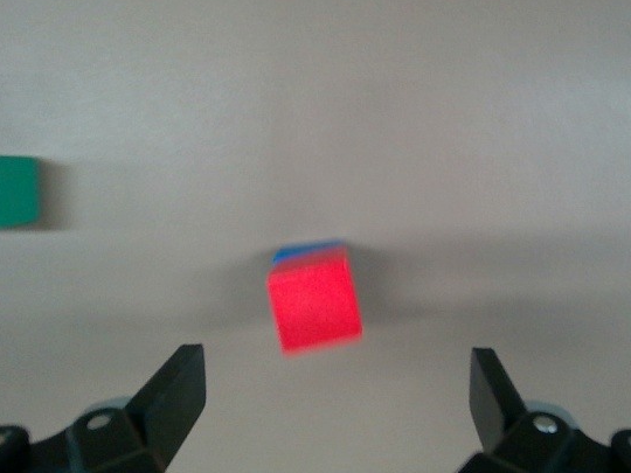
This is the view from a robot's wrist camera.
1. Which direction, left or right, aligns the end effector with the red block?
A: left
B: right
A: left
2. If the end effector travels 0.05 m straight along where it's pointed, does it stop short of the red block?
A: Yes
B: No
A: Yes
